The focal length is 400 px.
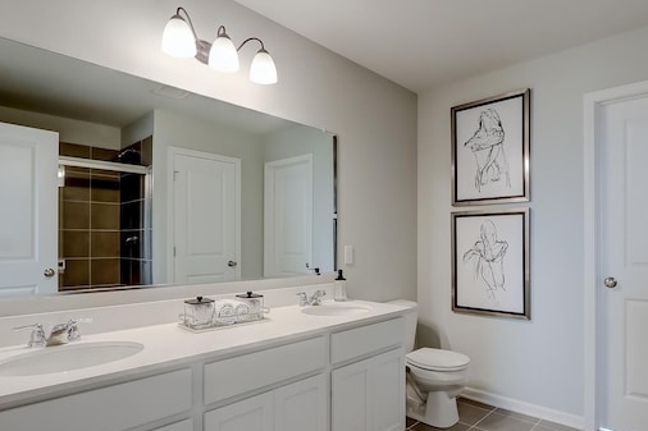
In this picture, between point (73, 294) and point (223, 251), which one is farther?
point (223, 251)

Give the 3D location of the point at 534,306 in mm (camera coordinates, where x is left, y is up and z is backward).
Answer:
(-1417, -612, -2588)

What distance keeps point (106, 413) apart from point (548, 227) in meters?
2.54

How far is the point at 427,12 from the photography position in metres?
2.15

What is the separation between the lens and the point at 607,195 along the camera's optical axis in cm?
235

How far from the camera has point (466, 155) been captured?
9.73ft

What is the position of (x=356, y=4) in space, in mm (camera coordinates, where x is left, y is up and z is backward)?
(-174, 1086, -2109)

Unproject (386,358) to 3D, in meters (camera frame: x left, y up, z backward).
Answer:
(-0.33, -0.75, -2.07)

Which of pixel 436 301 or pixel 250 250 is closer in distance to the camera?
pixel 250 250

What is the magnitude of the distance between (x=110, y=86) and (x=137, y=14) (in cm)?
33

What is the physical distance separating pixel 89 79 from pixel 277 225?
107cm

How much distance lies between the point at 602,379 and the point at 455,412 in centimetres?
92

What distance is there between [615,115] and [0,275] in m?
3.11

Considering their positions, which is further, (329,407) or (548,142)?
(548,142)

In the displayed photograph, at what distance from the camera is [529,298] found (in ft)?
8.53

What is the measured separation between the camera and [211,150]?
2077mm

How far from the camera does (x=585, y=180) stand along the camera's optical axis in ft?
7.80

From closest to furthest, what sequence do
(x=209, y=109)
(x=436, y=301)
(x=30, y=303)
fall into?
(x=30, y=303)
(x=209, y=109)
(x=436, y=301)

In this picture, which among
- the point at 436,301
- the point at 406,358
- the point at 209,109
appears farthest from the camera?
the point at 436,301

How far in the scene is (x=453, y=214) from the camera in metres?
3.02

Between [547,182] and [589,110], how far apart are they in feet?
1.61

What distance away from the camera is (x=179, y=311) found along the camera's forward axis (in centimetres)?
185

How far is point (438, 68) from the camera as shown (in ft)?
9.30
